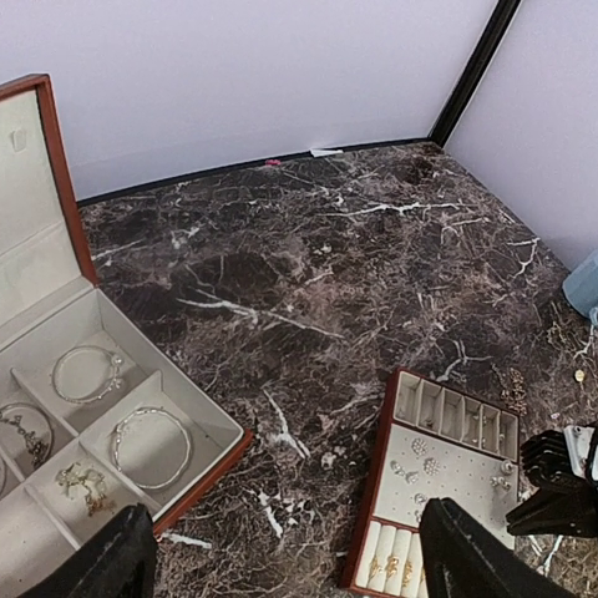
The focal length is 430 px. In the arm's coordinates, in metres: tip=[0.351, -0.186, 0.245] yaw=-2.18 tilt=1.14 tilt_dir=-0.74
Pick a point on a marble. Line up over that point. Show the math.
Marble: pixel (297, 279)
Where the gripper would land: (205, 575)
Offset right in the image ≈ 0.074 m
Offset up in the image ≈ 0.301 m
Image right, in the arm's axes = (cos(yaw), sin(yaw)) = (cos(-2.18), sin(-2.18)) = (-0.572, -0.820)
Image up, in the arm's axes = (-sin(yaw), cos(yaw)) = (0.820, -0.572)
Move = offset right × image right + offset up × image up = 0.074 × (-0.572, -0.820) + 0.301 × (0.820, -0.572) = (0.204, -0.233) m
Goal = tip + move = (0.351, -0.186) + (0.204, -0.233) = (0.555, -0.419) m
Length of the move = √(0.204² + (-0.233)²) = 0.310 m
Lined up before moving (within 0.02 m)? 0.310 ≥ 0.02, so no
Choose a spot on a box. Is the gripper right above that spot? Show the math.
Box: pixel (20, 370)
Where the gripper would land: (205, 575)
Offset right in the image ≈ -0.165 m
Offset up in the image ≈ 0.132 m
Image right, in the arm's axes = (cos(yaw), sin(yaw)) = (cos(-2.18), sin(-2.18)) = (-0.572, -0.820)
Image up, in the arm's axes = (-sin(yaw), cos(yaw)) = (0.820, -0.572)
Move = offset right × image right + offset up × image up = -0.165 × (-0.572, -0.820) + 0.132 × (0.820, -0.572) = (0.203, 0.060) m
Goal = tip + move = (0.351, -0.186) + (0.203, 0.060) = (0.554, -0.126) m
Length of the move = √(0.203² + 0.060²) = 0.212 m
Lined up (within 0.02 m)? 0.212 ≥ 0.02, so no
